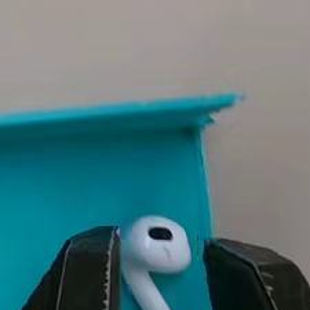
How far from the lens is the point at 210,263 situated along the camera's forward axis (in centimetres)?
9.6

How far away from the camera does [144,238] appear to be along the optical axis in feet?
0.483

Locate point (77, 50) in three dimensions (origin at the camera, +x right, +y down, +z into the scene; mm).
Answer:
(-22, -29, 157)

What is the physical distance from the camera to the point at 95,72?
157 millimetres

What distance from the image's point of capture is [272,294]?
73 millimetres

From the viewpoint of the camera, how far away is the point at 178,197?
15.7cm

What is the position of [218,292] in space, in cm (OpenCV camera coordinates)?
(1.1, 2.3, 9.1)

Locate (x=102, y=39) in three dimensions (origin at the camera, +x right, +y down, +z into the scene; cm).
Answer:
(-1.5, -3.3, 15.9)

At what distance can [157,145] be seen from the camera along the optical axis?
15.8 centimetres

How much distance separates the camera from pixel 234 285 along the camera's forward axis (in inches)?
3.24

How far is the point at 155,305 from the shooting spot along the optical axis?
0.484 ft

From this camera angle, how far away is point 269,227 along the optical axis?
16.2cm
